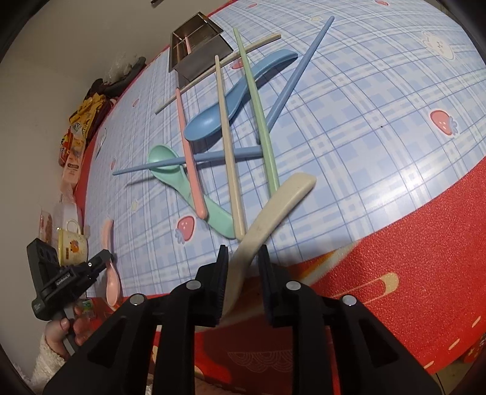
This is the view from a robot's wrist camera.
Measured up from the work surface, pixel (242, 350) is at 0.000 m.
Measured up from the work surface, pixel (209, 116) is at 0.016 m.
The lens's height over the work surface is 0.126 m.
